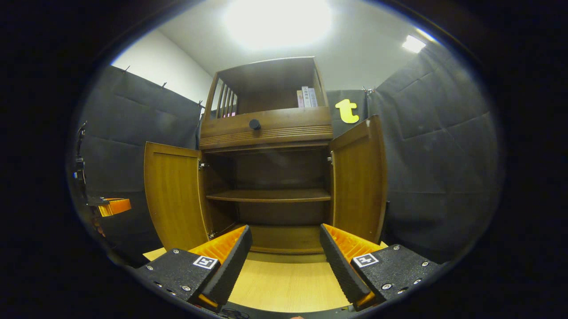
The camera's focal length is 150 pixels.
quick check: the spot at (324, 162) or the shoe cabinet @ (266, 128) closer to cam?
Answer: the shoe cabinet @ (266, 128)
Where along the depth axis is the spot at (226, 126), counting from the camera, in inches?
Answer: 21.0 inches
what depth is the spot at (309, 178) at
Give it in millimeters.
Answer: 828 millimeters
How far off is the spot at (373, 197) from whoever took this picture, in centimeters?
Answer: 22.4 centimeters
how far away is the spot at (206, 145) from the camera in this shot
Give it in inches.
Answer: 20.9 inches
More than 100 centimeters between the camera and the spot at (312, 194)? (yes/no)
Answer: no
